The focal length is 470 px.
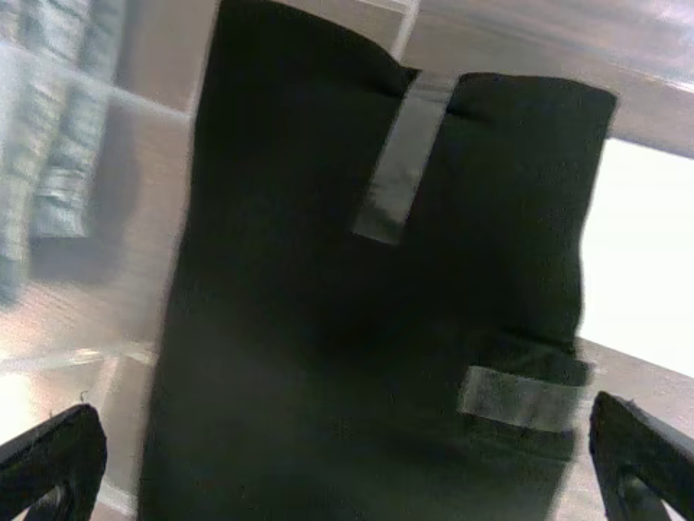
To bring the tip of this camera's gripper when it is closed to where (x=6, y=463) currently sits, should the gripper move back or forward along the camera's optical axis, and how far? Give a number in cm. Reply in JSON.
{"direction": "back", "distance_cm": 3.0}

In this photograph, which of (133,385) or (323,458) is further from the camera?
(133,385)

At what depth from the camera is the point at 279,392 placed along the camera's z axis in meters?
0.127

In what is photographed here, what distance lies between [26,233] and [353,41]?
15.4 centimetres

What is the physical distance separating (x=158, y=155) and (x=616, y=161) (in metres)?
0.184

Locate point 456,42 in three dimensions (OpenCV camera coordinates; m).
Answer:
(0.042, -0.083, 0.180)

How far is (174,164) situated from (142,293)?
0.059 m

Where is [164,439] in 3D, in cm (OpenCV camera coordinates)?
(-5.4, 5.3, 13.6)

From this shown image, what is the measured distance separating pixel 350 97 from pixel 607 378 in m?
0.137

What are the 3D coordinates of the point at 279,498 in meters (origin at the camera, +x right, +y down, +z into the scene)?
(-0.019, 0.067, 0.131)

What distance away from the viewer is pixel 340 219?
5.14 inches

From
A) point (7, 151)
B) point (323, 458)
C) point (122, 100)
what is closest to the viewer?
point (323, 458)

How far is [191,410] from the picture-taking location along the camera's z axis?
0.133 meters

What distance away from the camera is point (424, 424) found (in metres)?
0.124

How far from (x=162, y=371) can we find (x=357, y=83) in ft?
0.338

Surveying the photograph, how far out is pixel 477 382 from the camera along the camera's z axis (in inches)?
4.94

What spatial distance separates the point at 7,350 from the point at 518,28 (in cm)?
26.3

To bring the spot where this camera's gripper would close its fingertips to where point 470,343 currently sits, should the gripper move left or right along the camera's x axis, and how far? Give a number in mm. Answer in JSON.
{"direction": "right", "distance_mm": 37}

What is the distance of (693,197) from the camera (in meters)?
0.170

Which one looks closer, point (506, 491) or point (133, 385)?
point (506, 491)

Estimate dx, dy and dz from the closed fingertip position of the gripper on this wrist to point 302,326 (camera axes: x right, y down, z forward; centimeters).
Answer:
(-0.7, -1.7, 3.2)

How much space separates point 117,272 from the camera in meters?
0.208

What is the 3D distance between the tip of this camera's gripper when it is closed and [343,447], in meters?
0.035

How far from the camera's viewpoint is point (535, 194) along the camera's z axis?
0.136 m

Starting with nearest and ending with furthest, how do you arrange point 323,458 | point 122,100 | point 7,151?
point 323,458 < point 7,151 < point 122,100

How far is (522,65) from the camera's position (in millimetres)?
177
